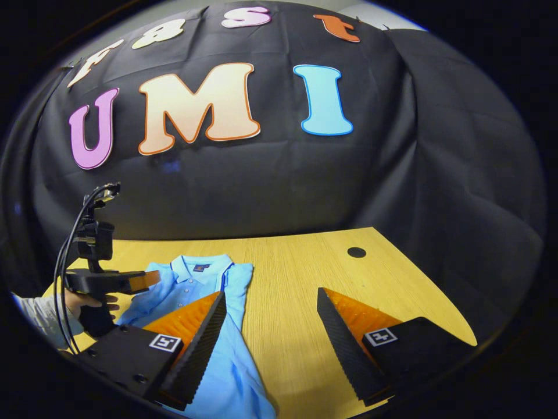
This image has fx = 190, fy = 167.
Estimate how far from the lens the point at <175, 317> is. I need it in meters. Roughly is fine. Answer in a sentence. The estimated depth of the point at <175, 317> from the camera is 0.09 m.
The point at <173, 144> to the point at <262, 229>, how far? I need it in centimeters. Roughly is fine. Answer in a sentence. As the crow flies, the point at <173, 144> to the point at <262, 229> is 41 cm.
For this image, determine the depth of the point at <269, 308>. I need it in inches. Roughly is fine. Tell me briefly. The point at <269, 308> sits 13 in from the camera.
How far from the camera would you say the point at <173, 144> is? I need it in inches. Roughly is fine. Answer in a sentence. The point at <173, 144> lies at roughly 17 in from the camera.
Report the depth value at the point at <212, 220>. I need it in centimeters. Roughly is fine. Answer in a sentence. Along the camera's viewing axis, the point at <212, 220> is 55 cm out.
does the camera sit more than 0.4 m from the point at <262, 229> yes
